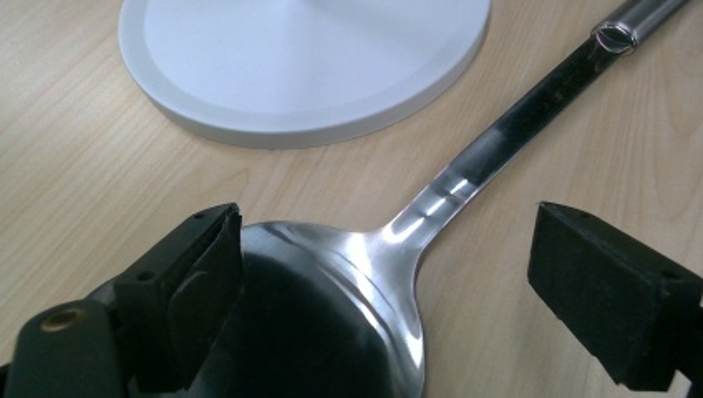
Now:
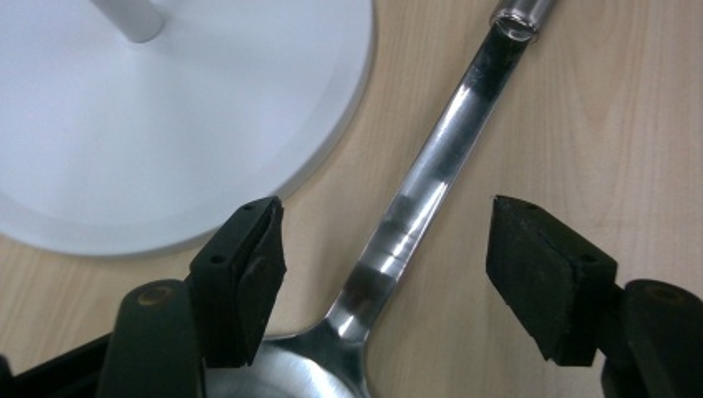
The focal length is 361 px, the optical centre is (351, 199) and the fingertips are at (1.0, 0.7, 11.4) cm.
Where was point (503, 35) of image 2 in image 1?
[598, 46]
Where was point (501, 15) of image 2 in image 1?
[604, 27]
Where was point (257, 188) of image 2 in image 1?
[354, 110]
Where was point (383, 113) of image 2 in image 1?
[479, 87]
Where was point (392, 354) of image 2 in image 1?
[443, 276]
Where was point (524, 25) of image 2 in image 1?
[626, 38]
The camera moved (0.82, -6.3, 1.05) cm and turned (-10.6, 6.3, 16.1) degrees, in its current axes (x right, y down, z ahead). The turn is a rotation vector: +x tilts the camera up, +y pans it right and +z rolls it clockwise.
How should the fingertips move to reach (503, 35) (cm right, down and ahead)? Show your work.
In image 1: (598, 46)
Lens distortion: small
Corrected for the turn = (598, 46) rotated by (10.6, -6.3, -16.1) degrees = (506, -90)
Shift in y = -90 − 35 = -125 px
Pixels from centre = -90 − 199 = -289 px
Depth = (focal length × move down − pixels from centre × move ahead) / shift = (361 × (-6.3) − (-289) × 1.05) / (-125) = (-2274.3 − (-303.45)) / (-125) = -1970.85 / (-125) = 15.8 cm
Right of the camera = (x − centre x) × depth / focal length = (503 − 351) × 15.8 / 361 = 6.7 cm
Down from the camera = (y − centre y) × depth / focal length = (35 − 199) × 15.8 / 361 = -7.2 cm
Offset = (right, down, depth) − fingertips = (6.7, -7.2, 15.8) − (1.0, 0.7, 11.4) = (5.7, -7.9, 4.4) cm
Is that point where the fingertips would close? no
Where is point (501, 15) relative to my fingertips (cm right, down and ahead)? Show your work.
In image 1: (604, 27)
Lens distortion: small
Corrected for the turn = (604, 27) rotated by (10.6, -6.3, -16.1) degrees = (508, -114)
Shift in y = -114 − 15 = -129 px
Pixels from centre = -114 − 199 = -313 px
Depth = (focal length × move down − pixels from centre × move ahead) / shift = (361 × (-6.3) − (-313) × 1.05) / (-129) = (-2274.3 − (-328.65)) / (-129) = -1945.65 / (-129) = 15.1 cm
Right of the camera = (x − centre x) × depth / focal length = (501 − 351) × 15.1 / 361 = 6.3 cm
Down from the camera = (y − centre y) × depth / focal length = (15 − 199) × 15.1 / 361 = -7.7 cm
Offset = (right, down, depth) − fingertips = (6.3, -7.7, 15.1) − (1.0, 0.7, 11.4) = (5.3, -8.4, 3.7) cm
Is that point where the fingertips would close? no
